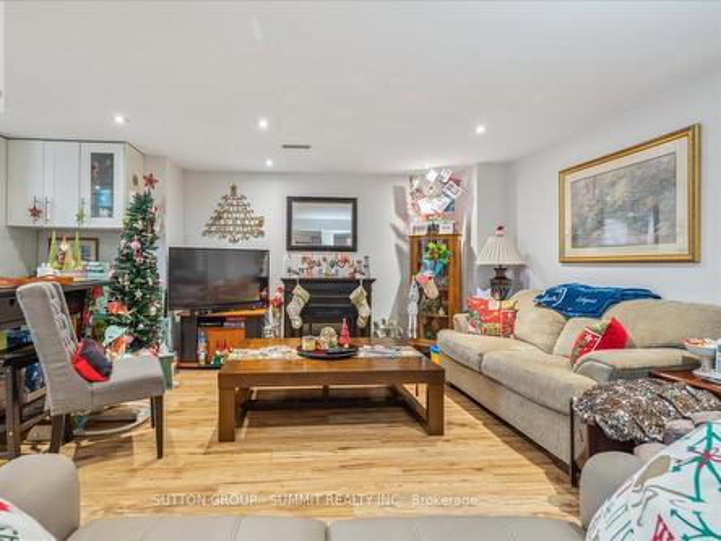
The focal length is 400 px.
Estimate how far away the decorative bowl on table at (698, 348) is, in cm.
209.4
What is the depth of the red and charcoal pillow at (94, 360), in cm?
241.4
